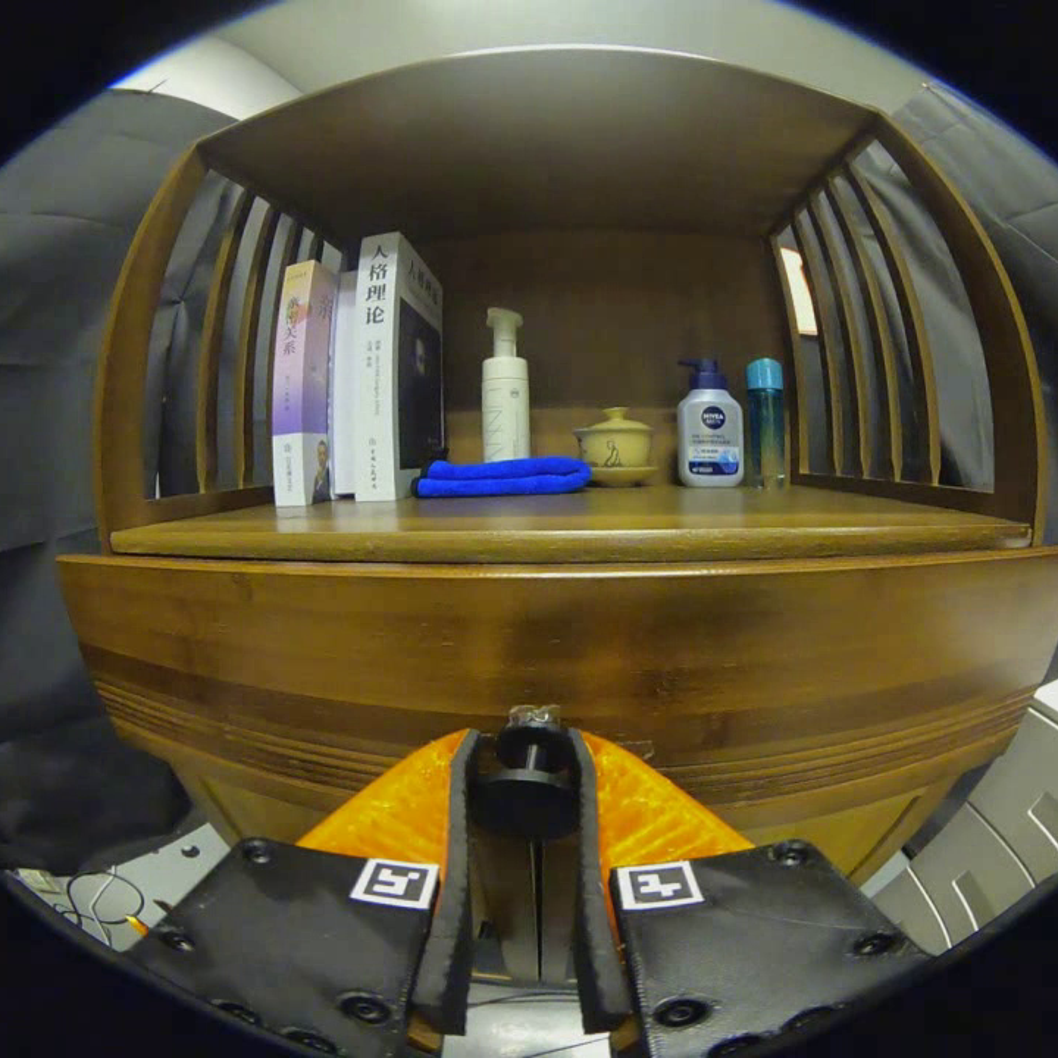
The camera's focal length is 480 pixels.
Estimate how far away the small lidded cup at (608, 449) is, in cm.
45.4
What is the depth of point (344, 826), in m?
0.087
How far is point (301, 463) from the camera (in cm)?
34.3
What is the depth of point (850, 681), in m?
0.162
